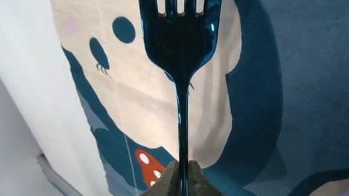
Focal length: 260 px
The dark blue fork near (180, 33) is located eight centimetres from the end effector's fingertips.
